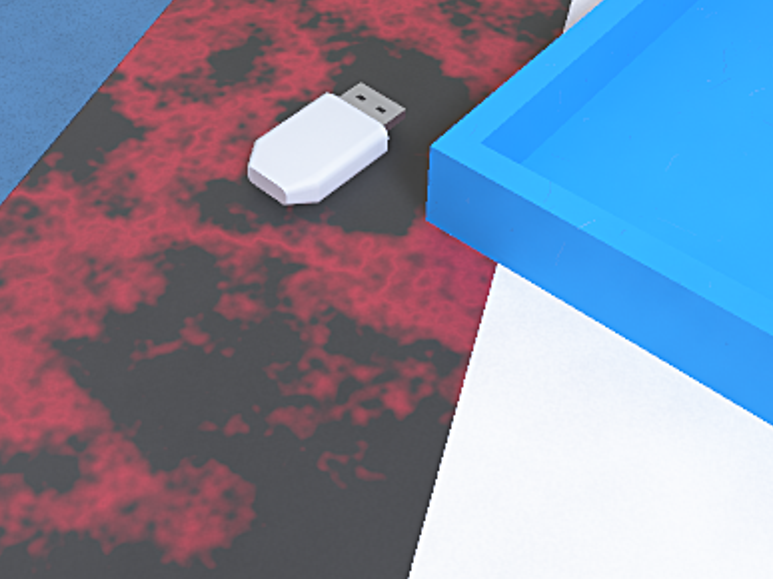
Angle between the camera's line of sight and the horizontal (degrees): 50°
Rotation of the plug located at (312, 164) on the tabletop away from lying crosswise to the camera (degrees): 48°
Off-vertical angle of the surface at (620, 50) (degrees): 0°
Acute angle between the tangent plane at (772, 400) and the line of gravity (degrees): 0°
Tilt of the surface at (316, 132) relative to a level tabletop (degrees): 0°
